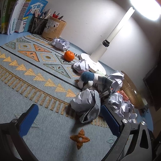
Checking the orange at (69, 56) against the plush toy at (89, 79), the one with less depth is the plush toy.
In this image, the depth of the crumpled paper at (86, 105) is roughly 125 mm.
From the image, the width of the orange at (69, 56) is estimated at 39 mm.
